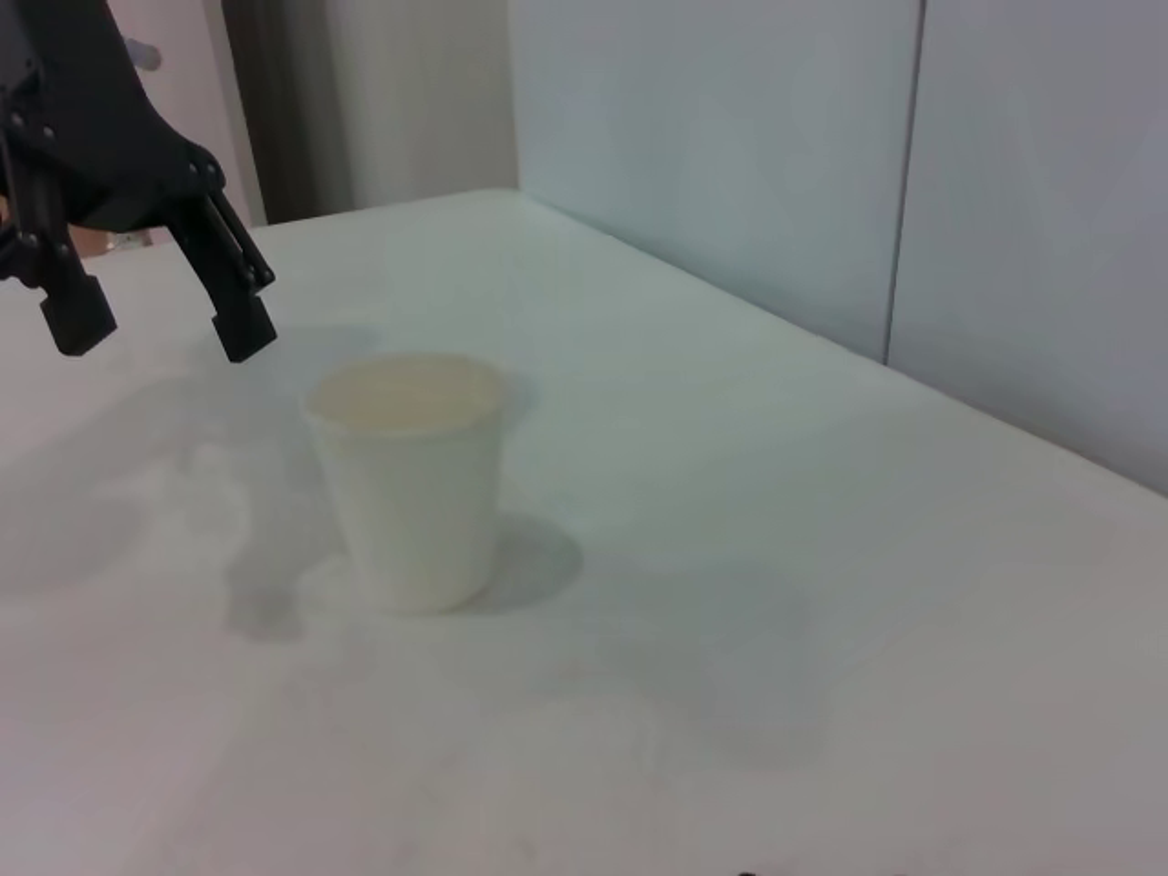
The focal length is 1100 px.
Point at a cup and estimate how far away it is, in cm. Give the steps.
Pixel: (435, 530)
Opposite edges: (404, 354), (404, 612)
Size in pixels = 612 - 354 = 258 px
Physical size ~ 10.1 cm
Depth = focal length * physical size / size in pixels = 1100 * 10.1 / 258 = 43.1 cm
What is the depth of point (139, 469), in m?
0.526
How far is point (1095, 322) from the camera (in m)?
0.492
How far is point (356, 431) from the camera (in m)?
0.376
